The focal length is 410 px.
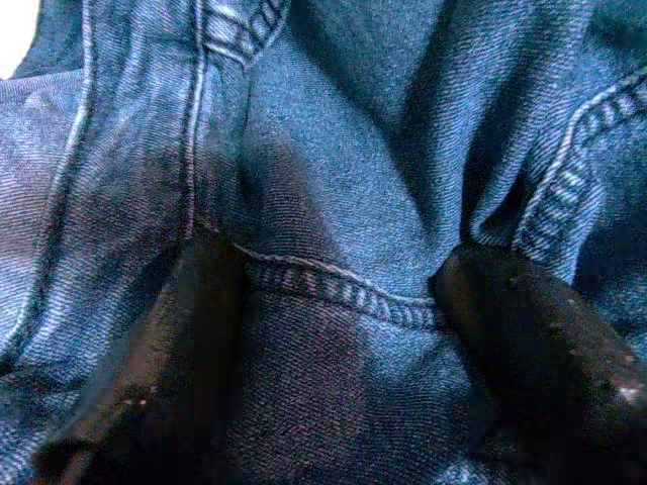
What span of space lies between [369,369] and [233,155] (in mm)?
61

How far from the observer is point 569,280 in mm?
88

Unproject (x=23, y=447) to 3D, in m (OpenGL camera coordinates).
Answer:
(-0.051, -0.036, -0.070)

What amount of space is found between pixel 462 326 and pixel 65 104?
0.111m

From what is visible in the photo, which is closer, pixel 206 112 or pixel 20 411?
pixel 20 411

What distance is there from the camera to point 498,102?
78mm

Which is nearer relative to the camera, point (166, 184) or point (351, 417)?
point (351, 417)

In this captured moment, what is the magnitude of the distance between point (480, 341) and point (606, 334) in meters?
0.024

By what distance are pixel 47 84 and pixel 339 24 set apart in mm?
80

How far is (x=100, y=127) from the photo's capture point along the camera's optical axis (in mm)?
100

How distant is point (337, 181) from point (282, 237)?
0.76 inches

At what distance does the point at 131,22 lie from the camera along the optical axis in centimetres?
9.8

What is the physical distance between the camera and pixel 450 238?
0.311 ft

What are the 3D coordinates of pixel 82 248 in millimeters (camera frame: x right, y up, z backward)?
(-53, -2, -89)

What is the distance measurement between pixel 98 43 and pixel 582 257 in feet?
0.395

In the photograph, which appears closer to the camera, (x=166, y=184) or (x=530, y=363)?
(x=530, y=363)

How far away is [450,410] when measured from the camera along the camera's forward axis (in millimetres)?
80

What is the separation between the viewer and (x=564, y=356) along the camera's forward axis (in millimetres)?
61

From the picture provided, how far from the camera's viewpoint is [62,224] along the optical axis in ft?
0.292

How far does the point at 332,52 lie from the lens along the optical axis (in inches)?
3.74

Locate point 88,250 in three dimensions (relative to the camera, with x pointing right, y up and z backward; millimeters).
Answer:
(-52, -3, -89)
